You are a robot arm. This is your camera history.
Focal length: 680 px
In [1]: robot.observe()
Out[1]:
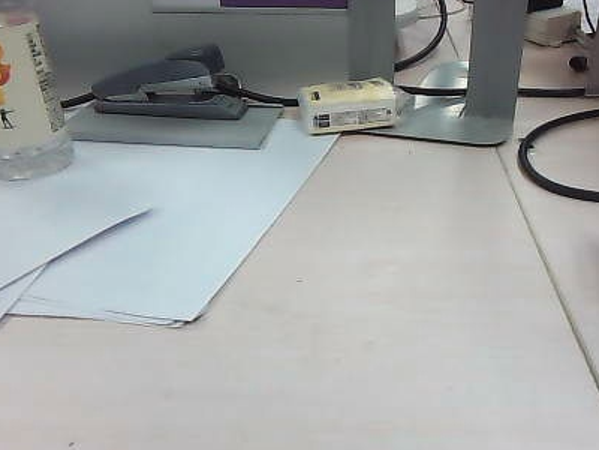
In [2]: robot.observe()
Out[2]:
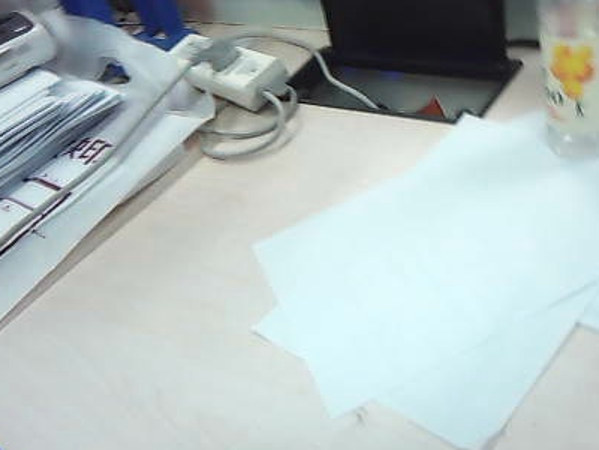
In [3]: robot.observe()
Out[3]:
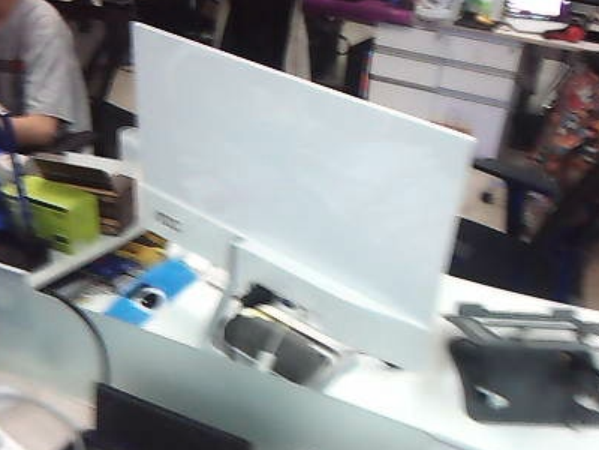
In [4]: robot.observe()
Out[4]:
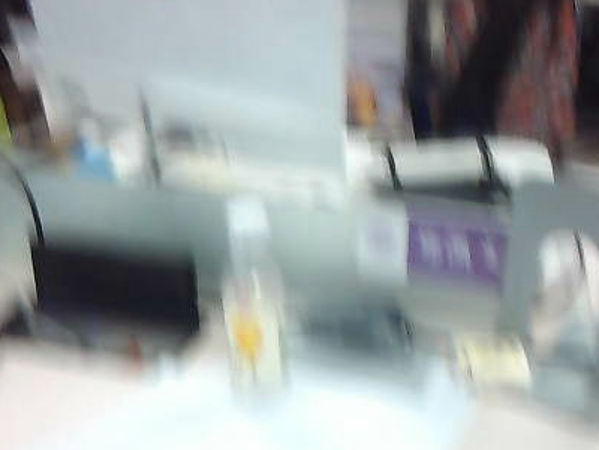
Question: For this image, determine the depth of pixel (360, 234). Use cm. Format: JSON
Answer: {"value_cm": 79.7}

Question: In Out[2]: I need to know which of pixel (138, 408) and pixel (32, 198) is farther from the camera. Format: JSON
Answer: {"value": "pixel (32, 198)"}

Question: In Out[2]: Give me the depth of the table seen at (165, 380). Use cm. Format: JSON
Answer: {"value_cm": 51.9}

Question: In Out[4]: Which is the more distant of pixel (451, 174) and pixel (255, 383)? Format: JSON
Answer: {"value": "pixel (451, 174)"}

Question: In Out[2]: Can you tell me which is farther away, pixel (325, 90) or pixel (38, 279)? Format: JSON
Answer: {"value": "pixel (325, 90)"}

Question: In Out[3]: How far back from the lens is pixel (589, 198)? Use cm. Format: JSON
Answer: {"value_cm": 150.1}

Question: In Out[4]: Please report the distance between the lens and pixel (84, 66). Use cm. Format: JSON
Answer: {"value_cm": 108.5}

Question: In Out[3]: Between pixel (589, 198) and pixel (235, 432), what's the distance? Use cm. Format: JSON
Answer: {"value_cm": 102.9}

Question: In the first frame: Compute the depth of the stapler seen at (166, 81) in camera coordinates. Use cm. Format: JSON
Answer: {"value_cm": 62.0}

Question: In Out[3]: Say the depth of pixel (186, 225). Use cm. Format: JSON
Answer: {"value_cm": 105.9}

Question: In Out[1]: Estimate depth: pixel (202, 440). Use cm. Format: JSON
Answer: {"value_cm": 29.2}

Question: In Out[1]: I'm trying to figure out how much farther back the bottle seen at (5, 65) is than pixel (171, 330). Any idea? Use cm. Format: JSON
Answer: {"value_cm": 13.6}

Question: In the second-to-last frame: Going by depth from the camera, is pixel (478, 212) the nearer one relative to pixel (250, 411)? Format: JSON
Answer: {"value": false}

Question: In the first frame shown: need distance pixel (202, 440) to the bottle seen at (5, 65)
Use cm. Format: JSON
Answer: {"value_cm": 32.9}

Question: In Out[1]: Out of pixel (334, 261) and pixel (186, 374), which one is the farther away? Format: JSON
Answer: {"value": "pixel (334, 261)"}

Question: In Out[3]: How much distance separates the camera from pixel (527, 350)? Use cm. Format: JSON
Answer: {"value_cm": 103.3}

